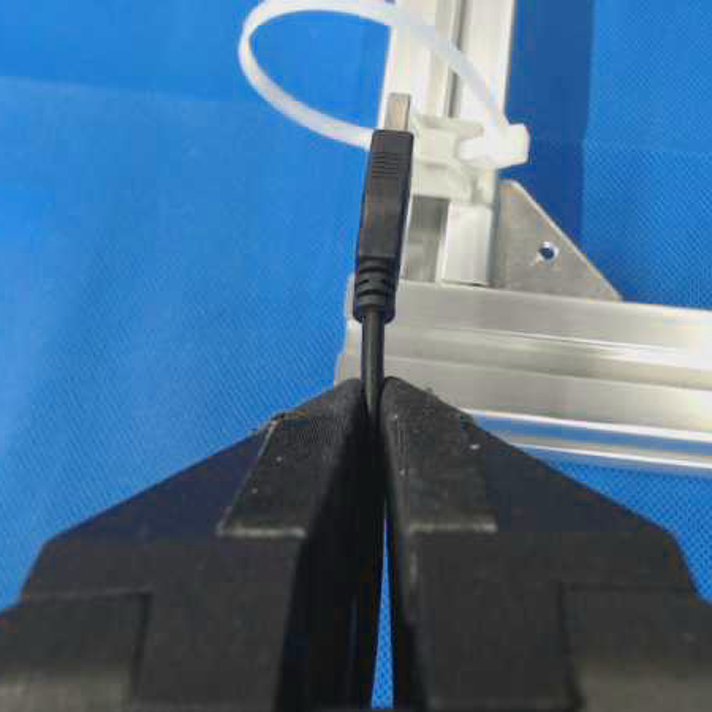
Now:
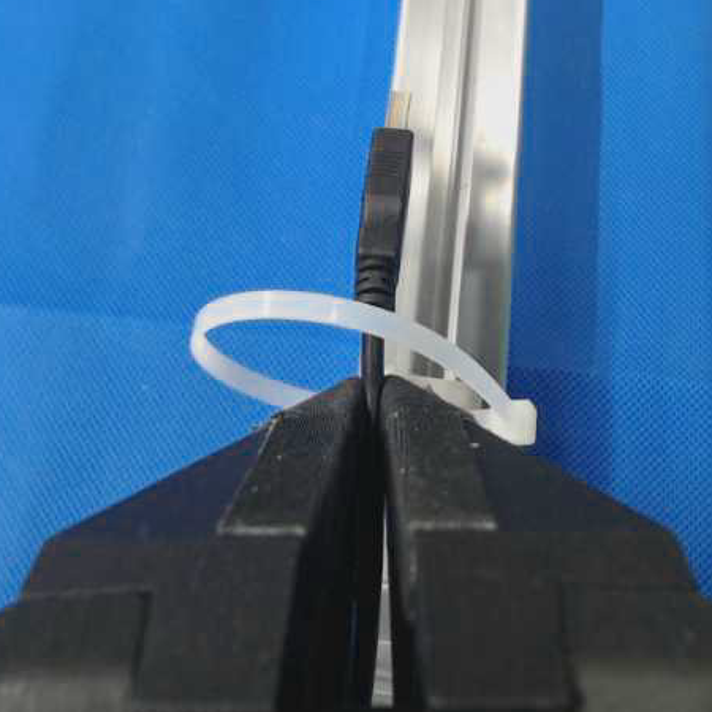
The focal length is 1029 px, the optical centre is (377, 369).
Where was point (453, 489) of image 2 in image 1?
on the gripper
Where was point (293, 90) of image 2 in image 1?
out of view
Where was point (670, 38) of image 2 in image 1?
out of view
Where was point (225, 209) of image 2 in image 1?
hidden
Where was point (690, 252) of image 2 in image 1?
[672, 42]
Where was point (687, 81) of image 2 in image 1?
out of view
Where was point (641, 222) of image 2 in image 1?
[628, 17]
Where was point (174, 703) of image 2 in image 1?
on the gripper
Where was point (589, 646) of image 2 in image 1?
on the gripper
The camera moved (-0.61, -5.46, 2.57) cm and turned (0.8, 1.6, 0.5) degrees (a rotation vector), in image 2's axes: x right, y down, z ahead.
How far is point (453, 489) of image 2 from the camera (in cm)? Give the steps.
Same point in image 1: it moves with the camera, so can't triangulate
Depth by eye ≈ 9.9 cm
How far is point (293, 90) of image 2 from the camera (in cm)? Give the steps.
Same point in image 1: out of view, so can't triangulate
Depth by eye ≈ 26.8 cm
